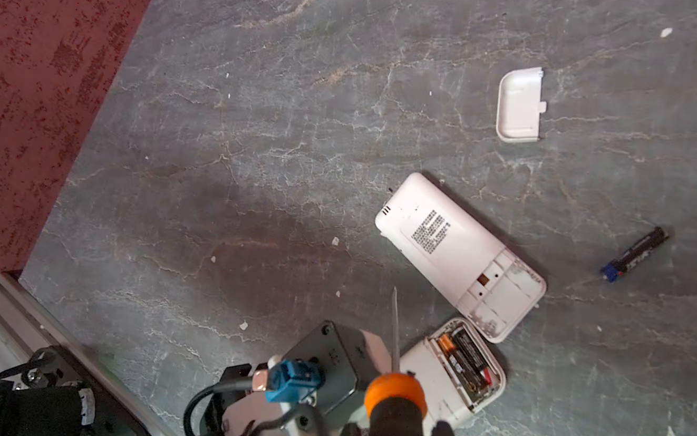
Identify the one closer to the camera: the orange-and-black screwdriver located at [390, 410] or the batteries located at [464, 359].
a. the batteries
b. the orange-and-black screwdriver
b
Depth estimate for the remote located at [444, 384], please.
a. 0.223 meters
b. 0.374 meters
a
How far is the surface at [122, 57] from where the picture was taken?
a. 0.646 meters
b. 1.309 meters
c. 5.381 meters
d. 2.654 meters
a
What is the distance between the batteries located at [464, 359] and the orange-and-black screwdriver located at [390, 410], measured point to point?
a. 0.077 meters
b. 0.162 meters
b
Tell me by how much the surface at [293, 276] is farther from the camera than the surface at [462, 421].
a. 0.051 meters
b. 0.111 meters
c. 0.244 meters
b
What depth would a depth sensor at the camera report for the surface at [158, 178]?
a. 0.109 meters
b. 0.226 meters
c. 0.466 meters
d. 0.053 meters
c
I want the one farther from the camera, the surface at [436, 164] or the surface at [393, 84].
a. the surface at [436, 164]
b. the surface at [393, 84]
b
